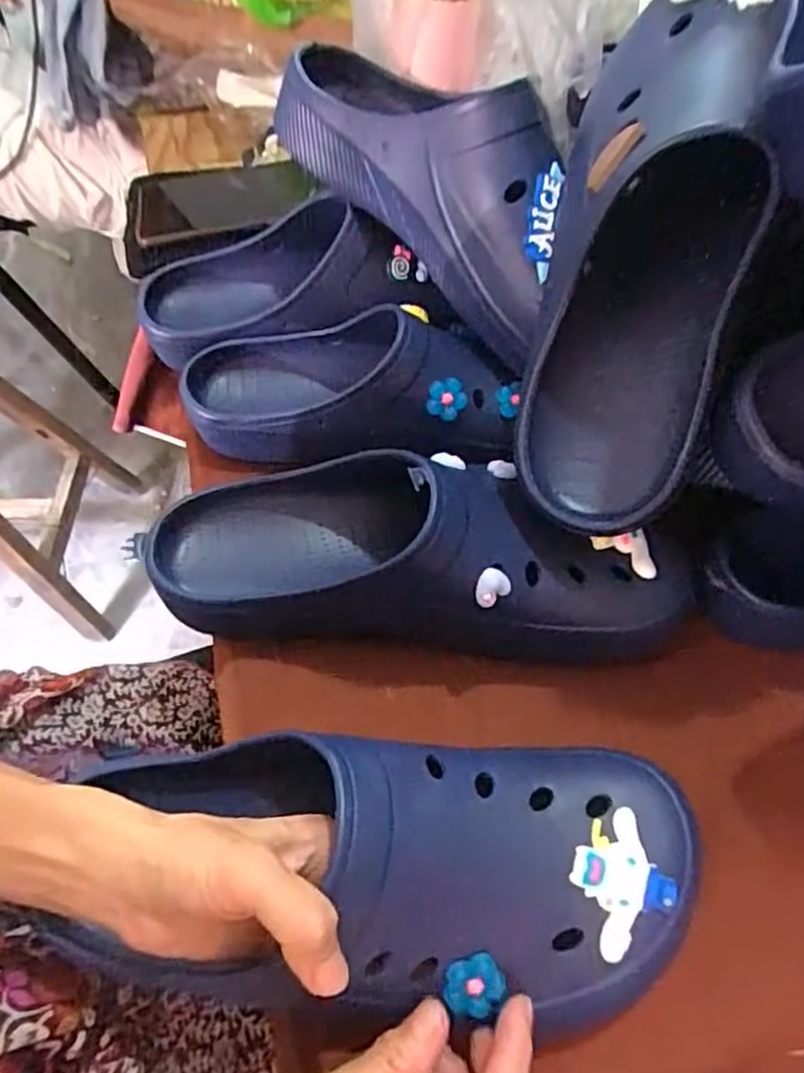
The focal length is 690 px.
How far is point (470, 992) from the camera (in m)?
0.275
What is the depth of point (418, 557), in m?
0.343
